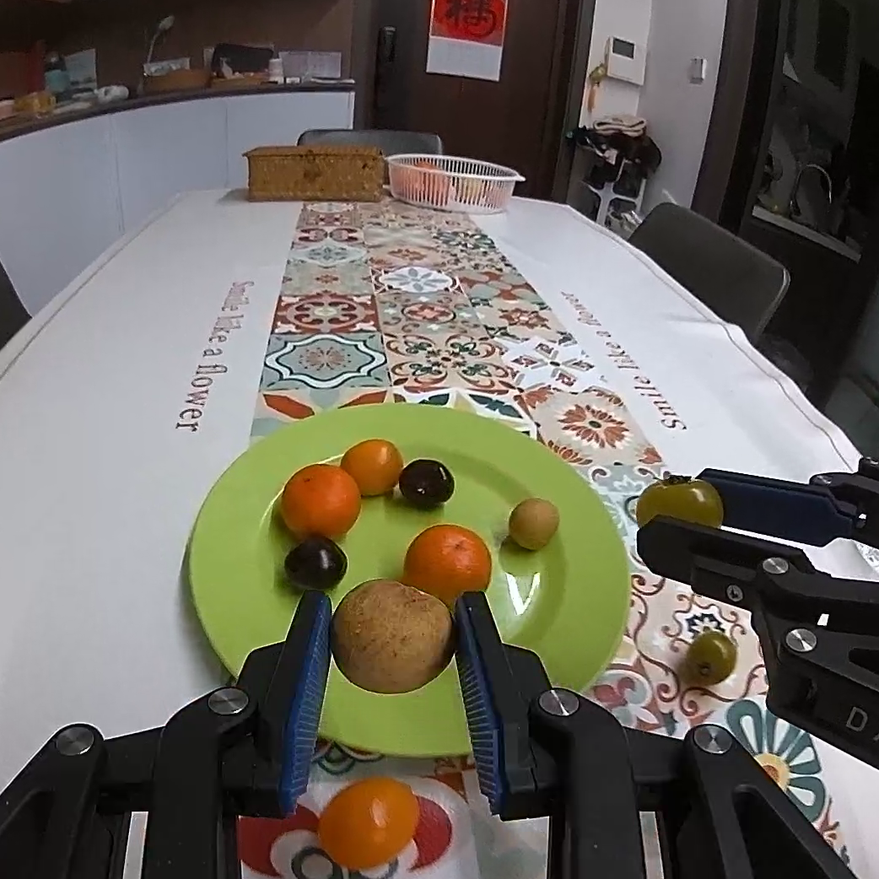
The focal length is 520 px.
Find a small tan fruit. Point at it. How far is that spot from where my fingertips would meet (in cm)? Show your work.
Where the fingertips would meet: pixel (391, 608), depth ≈ 13.1 cm
Small tan fruit: pixel (535, 523), depth ≈ 25.9 cm
Forward = object depth - fingertip depth = 25.9 - 13.1 = 12.8 cm
Right of the fingertips ≈ 7.4 cm
Down from the fingertips ≈ -0.9 cm
Distance = √(forward² + right² + down²) = √(12.8² + 7.4² + (-0.9)²) = 14.8 cm
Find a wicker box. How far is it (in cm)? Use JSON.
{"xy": [313, 173], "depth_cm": 82.9}
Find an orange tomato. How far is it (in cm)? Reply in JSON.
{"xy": [368, 820], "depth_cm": 14.8}
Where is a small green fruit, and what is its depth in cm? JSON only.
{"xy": [713, 655], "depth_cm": 20.3}
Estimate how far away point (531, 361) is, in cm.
43.7
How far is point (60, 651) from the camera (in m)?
0.206
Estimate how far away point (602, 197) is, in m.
1.807
